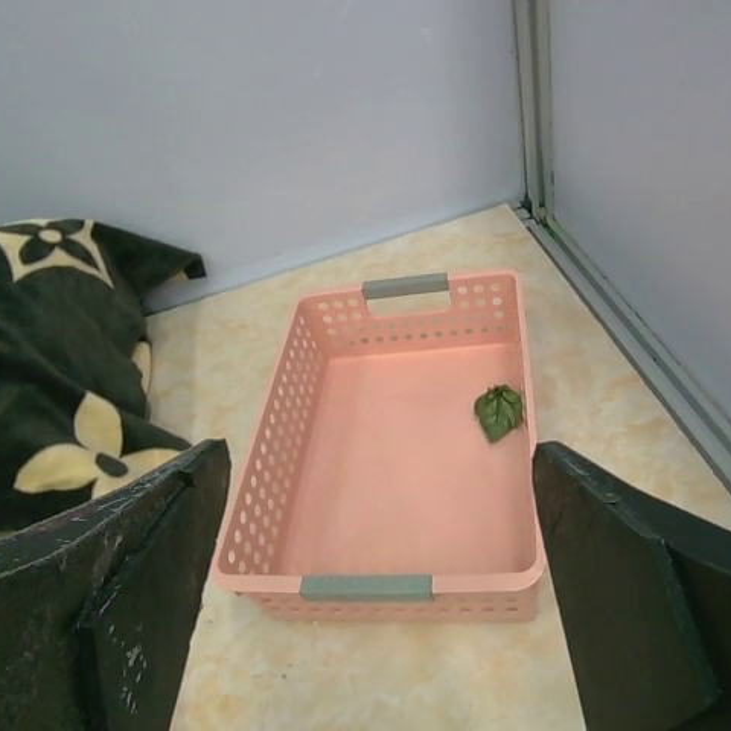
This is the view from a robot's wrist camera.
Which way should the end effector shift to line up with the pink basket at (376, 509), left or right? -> From what I can see, left.
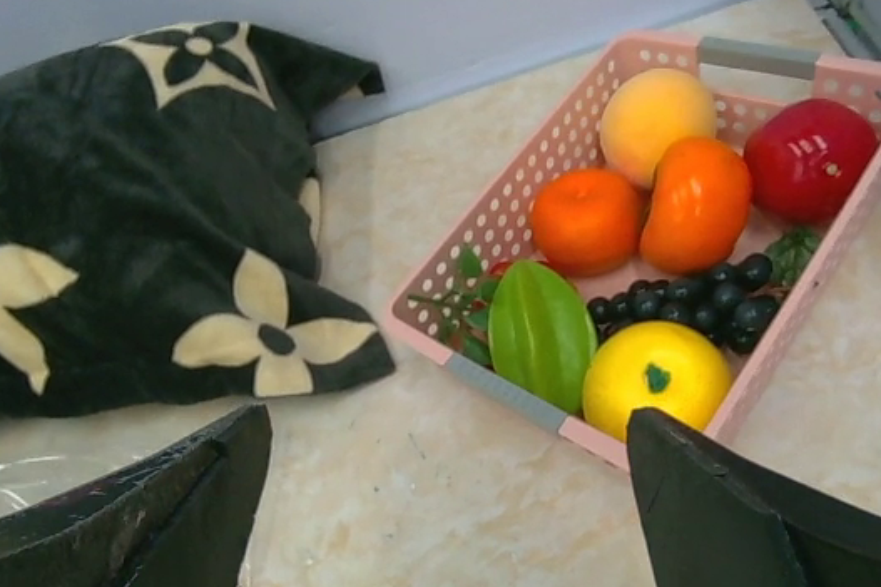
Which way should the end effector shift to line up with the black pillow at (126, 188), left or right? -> From what I can see, left.
